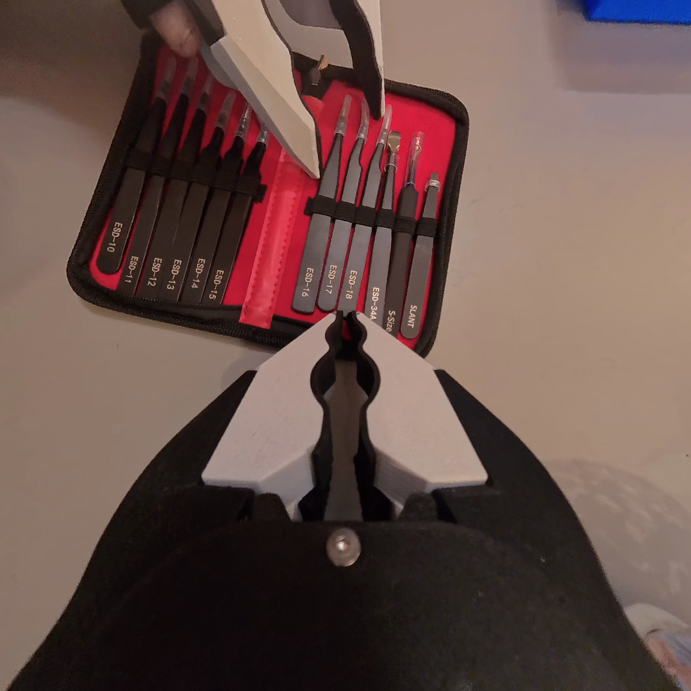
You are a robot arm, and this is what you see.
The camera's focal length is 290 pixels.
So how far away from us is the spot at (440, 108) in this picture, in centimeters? Close to 17.3 centimeters.
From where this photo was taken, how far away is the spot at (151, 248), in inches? About 5.9 inches from the camera.
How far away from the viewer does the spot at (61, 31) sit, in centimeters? Roughly 16.5 centimeters.
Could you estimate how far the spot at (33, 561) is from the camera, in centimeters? I'd say 13.6 centimeters.
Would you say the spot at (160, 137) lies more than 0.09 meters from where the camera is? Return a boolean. True
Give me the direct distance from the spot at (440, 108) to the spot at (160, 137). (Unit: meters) Estimated: 0.159 meters.
